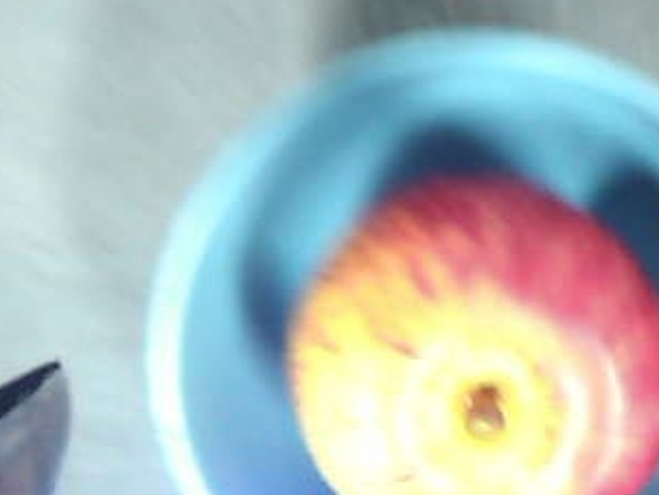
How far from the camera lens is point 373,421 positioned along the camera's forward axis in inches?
7.22

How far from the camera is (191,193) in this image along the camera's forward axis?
0.247 m

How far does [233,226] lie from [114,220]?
0.057m

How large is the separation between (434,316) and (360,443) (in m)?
0.028

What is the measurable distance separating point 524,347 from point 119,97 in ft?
0.402

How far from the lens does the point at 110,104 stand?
246 mm

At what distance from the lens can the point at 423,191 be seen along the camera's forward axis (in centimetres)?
18.9

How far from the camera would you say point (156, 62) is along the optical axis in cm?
24.3

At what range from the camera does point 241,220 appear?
20.5cm

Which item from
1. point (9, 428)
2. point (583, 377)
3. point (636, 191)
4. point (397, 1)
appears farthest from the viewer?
point (397, 1)

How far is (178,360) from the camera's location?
0.642 feet

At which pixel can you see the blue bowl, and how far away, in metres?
(211, 399), 0.206 metres

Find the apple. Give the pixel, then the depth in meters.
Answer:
[489,369], 0.179 meters

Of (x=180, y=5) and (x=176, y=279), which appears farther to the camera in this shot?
(x=180, y=5)

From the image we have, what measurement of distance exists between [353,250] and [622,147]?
0.066m

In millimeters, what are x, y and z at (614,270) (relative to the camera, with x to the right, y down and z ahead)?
(53, 4, 180)

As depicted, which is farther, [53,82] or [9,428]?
[53,82]

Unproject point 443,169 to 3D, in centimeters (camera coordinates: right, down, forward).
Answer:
(2.6, -1.8, 22.7)

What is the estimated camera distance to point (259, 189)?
20.5 centimetres
